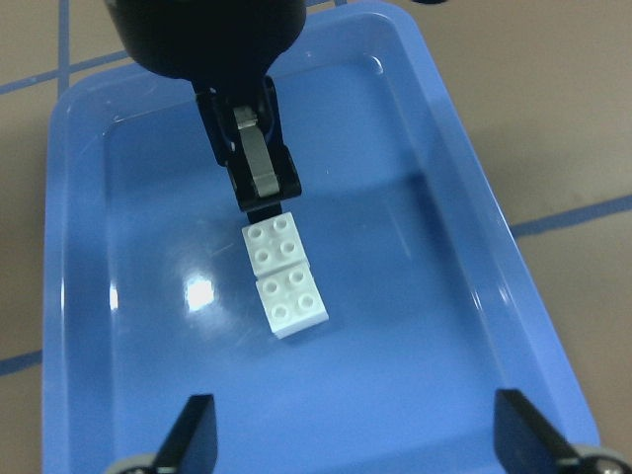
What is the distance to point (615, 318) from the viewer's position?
0.25 metres

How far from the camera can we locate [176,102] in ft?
1.13

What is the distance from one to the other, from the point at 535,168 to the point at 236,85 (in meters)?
0.20

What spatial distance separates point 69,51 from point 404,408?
15.25 inches

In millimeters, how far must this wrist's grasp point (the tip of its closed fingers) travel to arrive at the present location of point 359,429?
94

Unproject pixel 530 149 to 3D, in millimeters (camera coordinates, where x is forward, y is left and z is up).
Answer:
(296, -137, 56)

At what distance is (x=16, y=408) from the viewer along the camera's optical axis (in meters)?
0.27

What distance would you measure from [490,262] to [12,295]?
11.87 inches

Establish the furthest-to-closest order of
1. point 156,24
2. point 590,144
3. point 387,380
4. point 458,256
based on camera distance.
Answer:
point 590,144
point 458,256
point 387,380
point 156,24

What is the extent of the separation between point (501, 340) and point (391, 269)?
0.234 feet

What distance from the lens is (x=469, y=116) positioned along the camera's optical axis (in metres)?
0.31

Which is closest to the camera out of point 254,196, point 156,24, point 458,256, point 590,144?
point 156,24

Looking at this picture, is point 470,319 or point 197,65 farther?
point 470,319

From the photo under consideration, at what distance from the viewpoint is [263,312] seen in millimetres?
275

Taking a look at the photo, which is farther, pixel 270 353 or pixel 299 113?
pixel 299 113

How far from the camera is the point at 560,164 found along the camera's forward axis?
11.39 inches

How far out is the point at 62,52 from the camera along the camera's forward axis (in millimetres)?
391

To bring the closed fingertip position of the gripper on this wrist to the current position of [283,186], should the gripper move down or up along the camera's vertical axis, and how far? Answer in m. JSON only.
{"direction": "up", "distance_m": 0.078}

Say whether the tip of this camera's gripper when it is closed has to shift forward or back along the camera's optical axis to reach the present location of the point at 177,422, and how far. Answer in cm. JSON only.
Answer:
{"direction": "back", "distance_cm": 3.3}

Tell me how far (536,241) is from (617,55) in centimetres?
15.6

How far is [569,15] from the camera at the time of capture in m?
0.34

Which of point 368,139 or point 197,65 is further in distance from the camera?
point 368,139

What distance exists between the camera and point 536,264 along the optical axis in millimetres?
267

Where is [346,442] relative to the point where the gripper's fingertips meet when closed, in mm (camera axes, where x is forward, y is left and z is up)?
(81, -3, -51)

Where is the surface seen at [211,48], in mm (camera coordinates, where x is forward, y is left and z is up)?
(157, 36, 64)

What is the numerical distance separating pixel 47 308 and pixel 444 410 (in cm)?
22.6

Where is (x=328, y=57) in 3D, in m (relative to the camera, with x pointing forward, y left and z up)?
(0.339, -0.008, 0.132)
